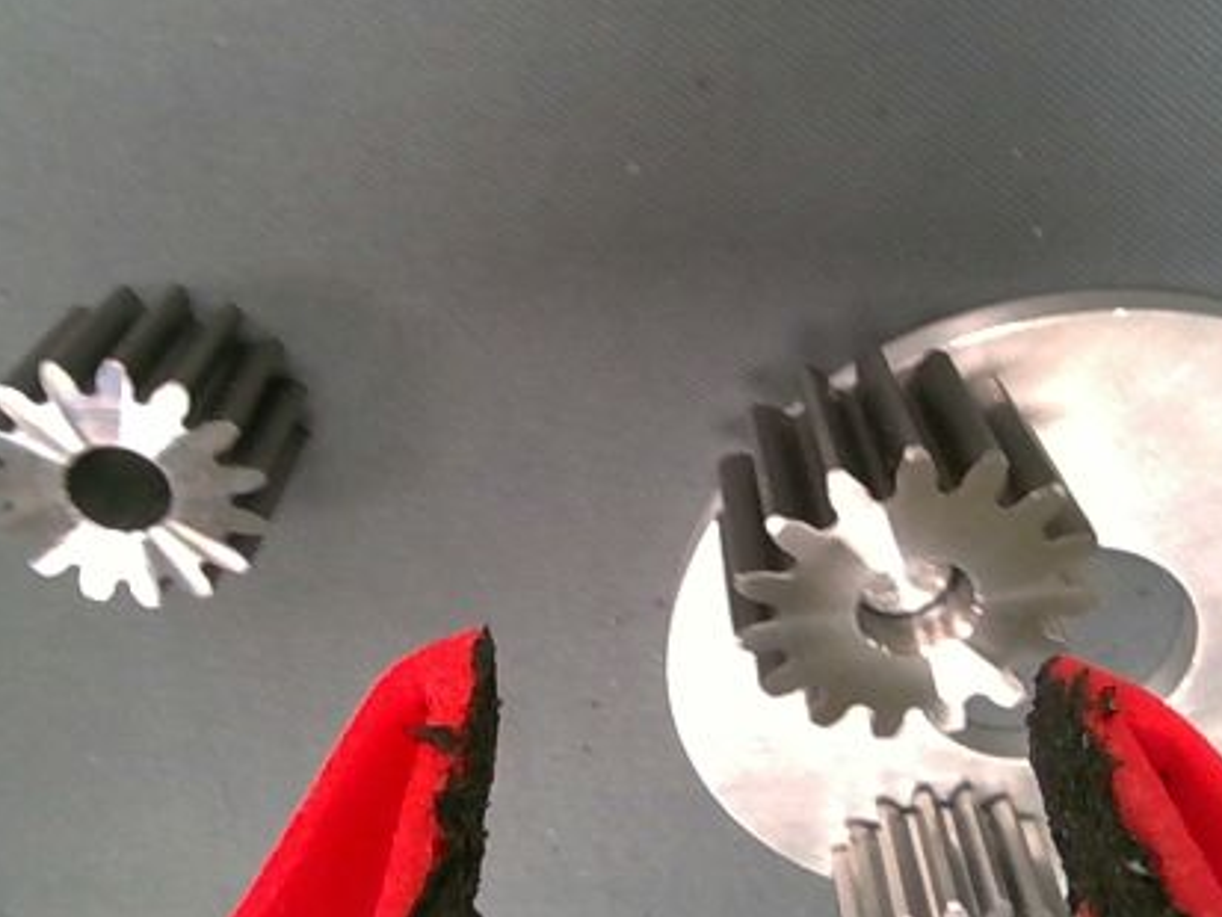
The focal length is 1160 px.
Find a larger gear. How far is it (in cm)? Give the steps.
Location: (906, 533)
Edges: (815, 374), (970, 700)
Size in pixels = √((970 - 815)² + (700 - 374)²) = 361 px
Real size ≈ 5.2 cm
Distance from the camera = focal length · real size / size in pixels = 1160 · 5.2 / 361 = 16.7 cm
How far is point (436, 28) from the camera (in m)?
0.158
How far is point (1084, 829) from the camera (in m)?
0.084
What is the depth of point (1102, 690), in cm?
8.7
